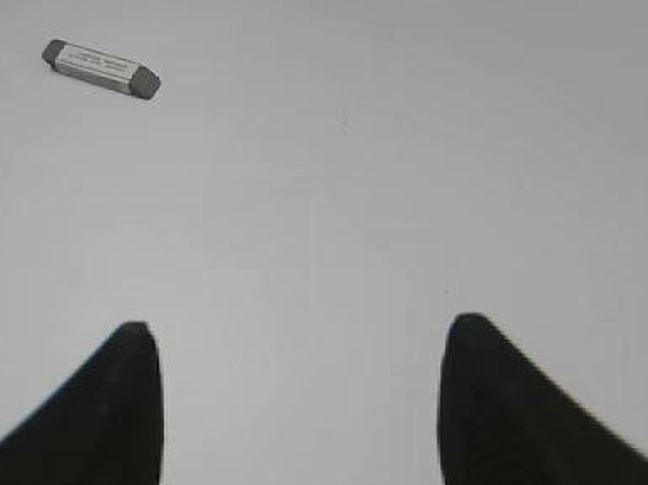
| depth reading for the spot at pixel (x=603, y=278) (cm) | 39.2 |
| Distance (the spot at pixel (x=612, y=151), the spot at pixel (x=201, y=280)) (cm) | 22.0 |
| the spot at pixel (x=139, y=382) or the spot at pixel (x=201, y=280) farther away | spot at pixel (x=201, y=280) |
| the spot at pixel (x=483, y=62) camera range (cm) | 45.8 |
